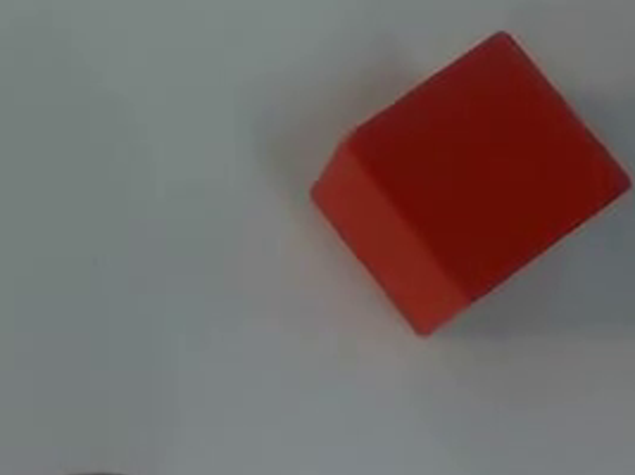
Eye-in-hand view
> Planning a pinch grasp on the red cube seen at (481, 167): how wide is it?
0.063 metres
